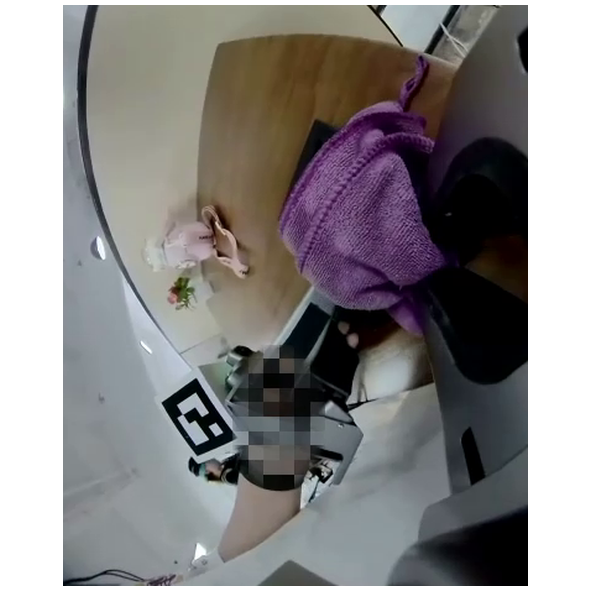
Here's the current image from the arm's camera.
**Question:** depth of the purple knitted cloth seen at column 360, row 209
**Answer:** 7.5 cm.

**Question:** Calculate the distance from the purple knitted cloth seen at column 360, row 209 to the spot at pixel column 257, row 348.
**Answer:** 50.6 cm.

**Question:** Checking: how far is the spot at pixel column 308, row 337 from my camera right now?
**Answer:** 14.0 cm.

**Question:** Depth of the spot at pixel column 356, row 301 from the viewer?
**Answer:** 10.5 cm.

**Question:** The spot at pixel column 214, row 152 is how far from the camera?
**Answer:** 29.0 cm.

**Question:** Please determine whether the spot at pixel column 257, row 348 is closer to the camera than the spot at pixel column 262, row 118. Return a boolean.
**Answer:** False

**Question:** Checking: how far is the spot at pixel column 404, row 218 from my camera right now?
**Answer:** 6.8 cm.

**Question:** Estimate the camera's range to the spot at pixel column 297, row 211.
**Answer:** 8.9 cm.

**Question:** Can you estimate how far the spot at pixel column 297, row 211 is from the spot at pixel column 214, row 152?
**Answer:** 35.0 cm.

